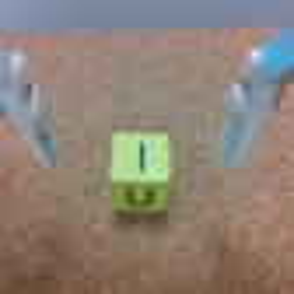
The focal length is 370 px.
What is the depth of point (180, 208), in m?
0.23
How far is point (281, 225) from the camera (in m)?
0.23
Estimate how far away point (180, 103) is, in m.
0.29
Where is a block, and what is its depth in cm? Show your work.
Pixel: (141, 176)
Opposite edges: (140, 134), (140, 211)
Span in pixels = 211 - 134 = 77 px
True span: about 4.7 cm
Depth = focal length * true span / span in pixels = 370 * 4.7 / 77 = 22.6 cm
